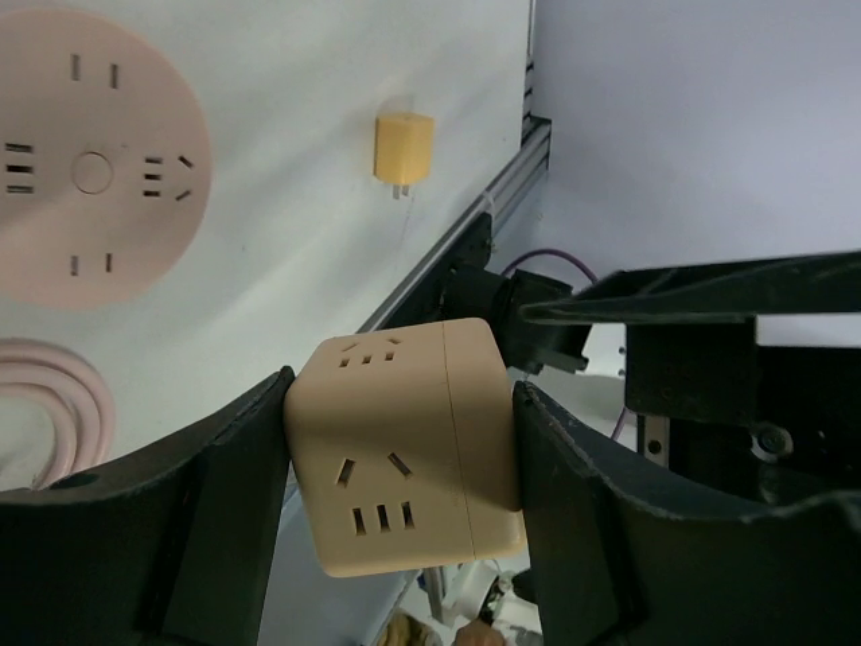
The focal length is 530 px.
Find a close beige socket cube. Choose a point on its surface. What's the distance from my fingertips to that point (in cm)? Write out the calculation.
Where the fingertips would meet: pixel (407, 389), depth ≈ 14.9 cm
Close beige socket cube: pixel (404, 458), depth ≈ 12.9 cm
Ahead = object depth − fingertip depth = 12.9 − 14.9 = -2.0 cm
Right of the fingertips ≈ 0.0 cm
Down from the fingertips ≈ 1.5 cm
Total distance = √(ahead² + right² + down²) = √((-2.0)² + 0.0² + 1.5²) = 2.5 cm
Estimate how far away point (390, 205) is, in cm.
41.2
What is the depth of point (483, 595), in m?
1.049
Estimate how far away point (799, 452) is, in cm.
19.1
